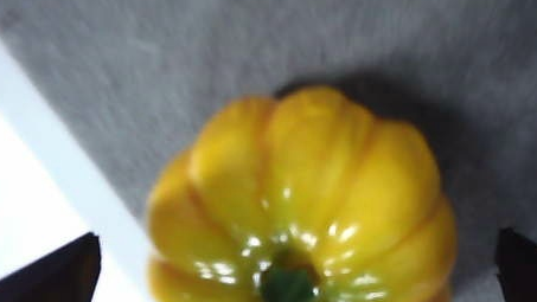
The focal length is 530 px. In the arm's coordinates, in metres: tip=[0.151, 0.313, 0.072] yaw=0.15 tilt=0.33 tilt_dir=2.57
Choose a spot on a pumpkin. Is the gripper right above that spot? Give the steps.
Pumpkin: pixel (307, 246)
Going straight down, the gripper lands at: (301, 248)
Offset right in the image ≈ 0.002 m
Offset up in the image ≈ 0.003 m
Image right, in the arm's axes = (cos(yaw), sin(yaw)) = (cos(0.15), sin(0.15)) = (0.989, 0.149)
Image up, in the arm's axes = (-sin(yaw), cos(yaw)) = (-0.149, 0.989)
Move = offset right * image right + offset up * image up = 0.002 * (0.989, 0.149) + 0.003 * (-0.149, 0.989) = (0.002, 0.003) m
Target = tip + move = (0.151, 0.313) + (0.002, 0.003) = (0.153, 0.316) m
Length of the move = sqrt(0.002^2 + 0.003^2) = 0.004 m
Lined up (within 0.02 m)? 0.004 < 0.02, so yes
